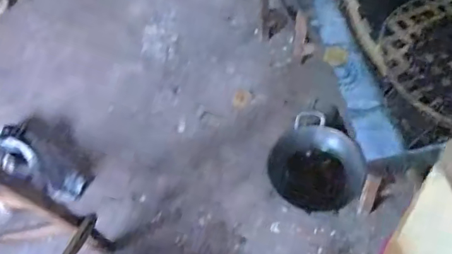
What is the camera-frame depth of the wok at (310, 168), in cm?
157.7
